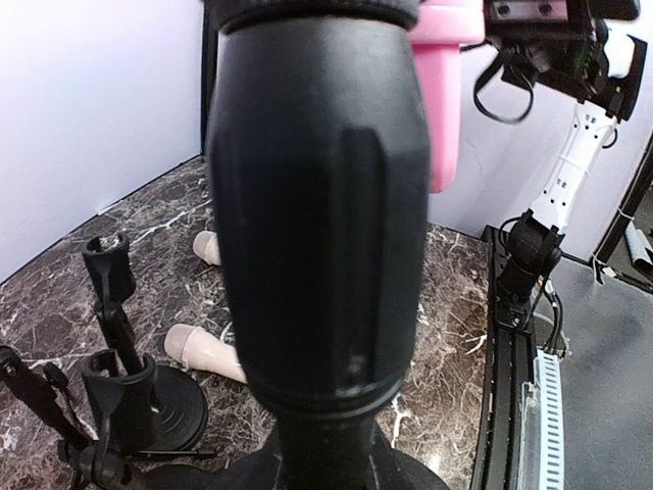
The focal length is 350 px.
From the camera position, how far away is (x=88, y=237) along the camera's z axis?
52.6cm

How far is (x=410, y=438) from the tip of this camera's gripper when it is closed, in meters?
0.30

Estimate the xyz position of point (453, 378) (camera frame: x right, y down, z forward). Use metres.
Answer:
(0.171, 0.166, 0.399)

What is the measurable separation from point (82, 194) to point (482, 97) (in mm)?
794

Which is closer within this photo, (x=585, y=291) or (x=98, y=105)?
(x=98, y=105)

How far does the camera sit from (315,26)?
0.03m

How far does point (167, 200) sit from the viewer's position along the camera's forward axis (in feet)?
2.12

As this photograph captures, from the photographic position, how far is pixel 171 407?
1.011 feet

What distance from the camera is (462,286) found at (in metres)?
0.55

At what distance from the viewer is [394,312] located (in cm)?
4.6

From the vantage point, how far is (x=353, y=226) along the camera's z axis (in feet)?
0.13

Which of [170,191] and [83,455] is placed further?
[170,191]

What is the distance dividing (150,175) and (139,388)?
0.69m

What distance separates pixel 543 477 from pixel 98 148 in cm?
85.8

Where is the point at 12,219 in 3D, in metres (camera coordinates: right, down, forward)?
(-0.500, -0.043, 0.420)

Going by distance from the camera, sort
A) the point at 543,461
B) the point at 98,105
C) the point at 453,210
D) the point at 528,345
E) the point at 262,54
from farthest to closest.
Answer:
the point at 453,210, the point at 98,105, the point at 528,345, the point at 543,461, the point at 262,54

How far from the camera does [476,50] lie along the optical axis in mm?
537

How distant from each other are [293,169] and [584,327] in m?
0.67

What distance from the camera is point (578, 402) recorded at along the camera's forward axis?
362mm

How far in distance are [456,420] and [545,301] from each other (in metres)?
0.32

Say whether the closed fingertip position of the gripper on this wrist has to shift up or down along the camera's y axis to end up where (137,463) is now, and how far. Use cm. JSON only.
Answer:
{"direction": "down", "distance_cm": 15.9}

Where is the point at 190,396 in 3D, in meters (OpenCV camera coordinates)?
(-0.133, 0.156, 0.325)

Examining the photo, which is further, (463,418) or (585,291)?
(585,291)

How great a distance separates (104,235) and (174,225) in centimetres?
13.2

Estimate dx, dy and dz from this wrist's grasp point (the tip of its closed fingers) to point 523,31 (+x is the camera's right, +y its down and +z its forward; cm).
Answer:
(9.1, -15.2, 2.7)

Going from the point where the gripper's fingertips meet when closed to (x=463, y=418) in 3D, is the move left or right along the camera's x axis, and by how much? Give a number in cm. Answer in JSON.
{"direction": "right", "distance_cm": 16.8}

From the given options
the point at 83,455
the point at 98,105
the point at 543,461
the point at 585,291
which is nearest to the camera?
the point at 83,455
